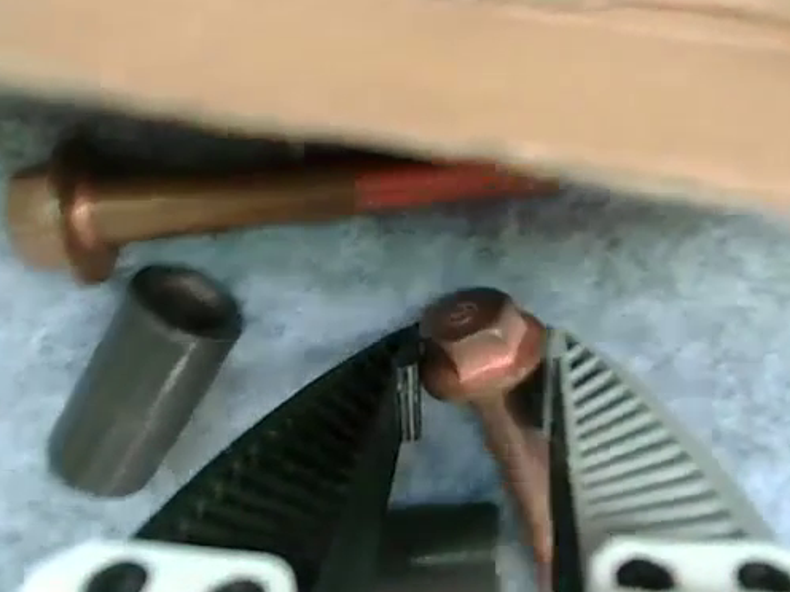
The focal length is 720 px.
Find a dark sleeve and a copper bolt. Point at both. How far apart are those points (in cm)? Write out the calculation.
Dark sleeve: at (147, 374), depth ~ 11.3 cm
Copper bolt: at (489, 385), depth ~ 10.7 cm
Gap in the image plane ~ 5.3 cm
Depth gap = 11.3 - 10.7 = 0.6 cm
Distance = sqrt(gap in the image plane**2 + depth gap**2) = sqrt(5.3**2 + 0.6**2) = 5.3 cm
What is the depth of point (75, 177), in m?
0.108
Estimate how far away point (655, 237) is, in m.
0.117
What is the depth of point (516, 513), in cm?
13.4
